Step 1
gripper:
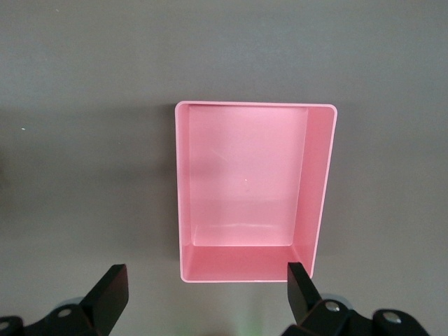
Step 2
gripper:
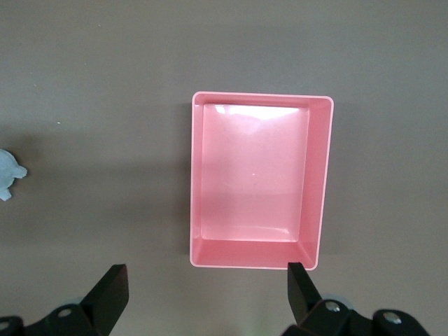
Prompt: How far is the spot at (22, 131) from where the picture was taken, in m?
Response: 0.565 m.

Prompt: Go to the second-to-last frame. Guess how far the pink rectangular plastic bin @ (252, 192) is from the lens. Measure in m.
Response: 0.543 m.

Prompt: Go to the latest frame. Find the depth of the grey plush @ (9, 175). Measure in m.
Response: 0.552 m.

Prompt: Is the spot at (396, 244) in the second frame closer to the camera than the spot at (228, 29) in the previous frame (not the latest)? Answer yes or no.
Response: No.

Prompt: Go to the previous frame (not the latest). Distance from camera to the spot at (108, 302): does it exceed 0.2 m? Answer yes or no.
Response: No.

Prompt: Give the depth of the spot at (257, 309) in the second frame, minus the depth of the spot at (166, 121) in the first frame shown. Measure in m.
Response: 0.140 m.

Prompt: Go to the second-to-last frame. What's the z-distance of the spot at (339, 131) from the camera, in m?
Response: 0.508 m.

